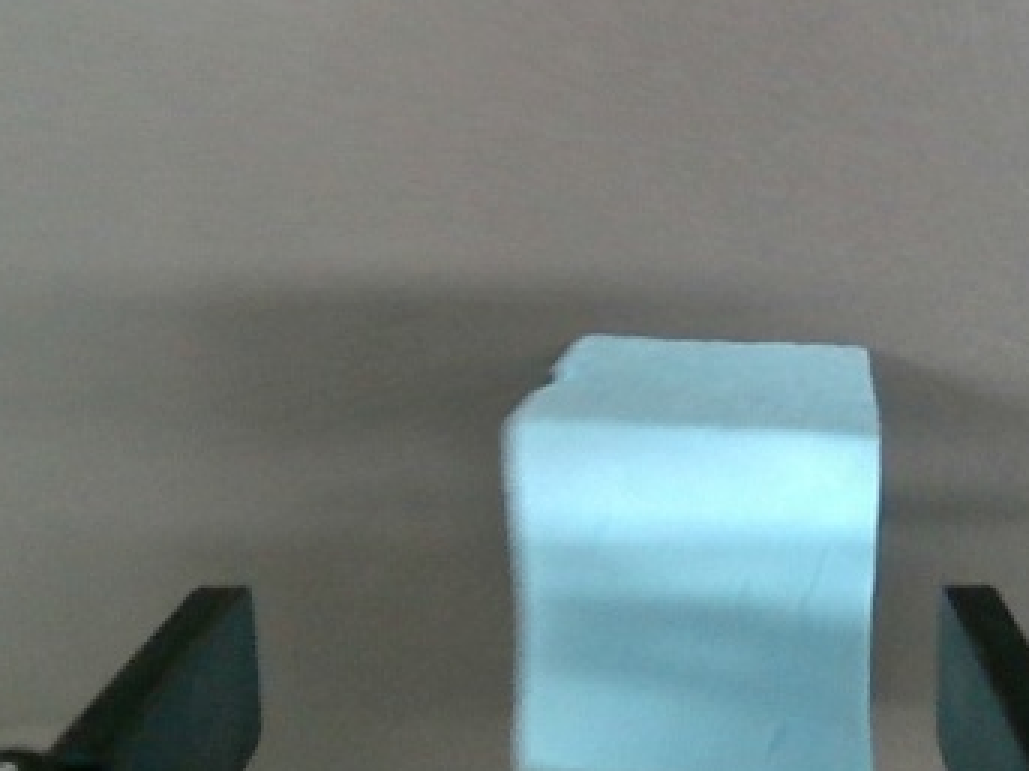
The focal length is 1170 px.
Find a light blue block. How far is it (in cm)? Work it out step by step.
Position in the image: (691, 481)
Edges: (514, 567), (874, 575)
Apparent size = √((874 - 514)² + (575 - 567)²) = 360 px
Physical size ≈ 5.4 cm
Distance from the camera = focal length × physical size / apparent size = 1170 × 5.4 / 360 = 17.6 cm
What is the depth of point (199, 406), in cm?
25.3
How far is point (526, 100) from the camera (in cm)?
23.5
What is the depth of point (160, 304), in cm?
25.1
